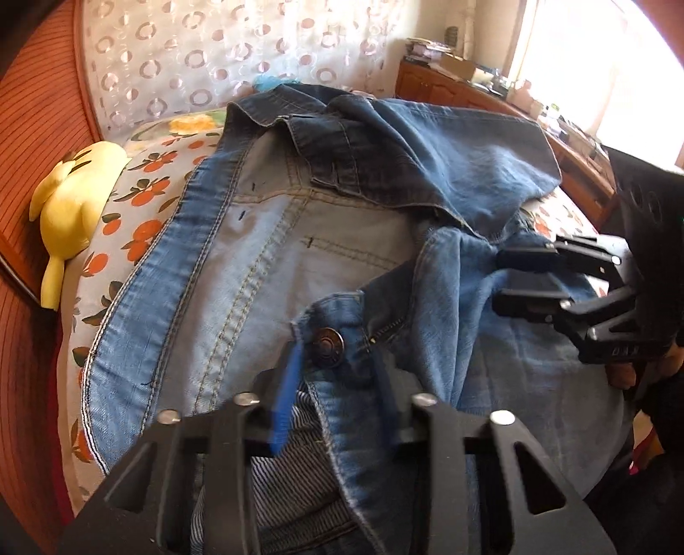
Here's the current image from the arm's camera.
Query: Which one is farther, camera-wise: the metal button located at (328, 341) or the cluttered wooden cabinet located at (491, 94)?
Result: the cluttered wooden cabinet
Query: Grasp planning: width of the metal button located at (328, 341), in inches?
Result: 0.6 in
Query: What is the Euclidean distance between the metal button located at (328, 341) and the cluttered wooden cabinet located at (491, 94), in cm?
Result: 198.2 cm
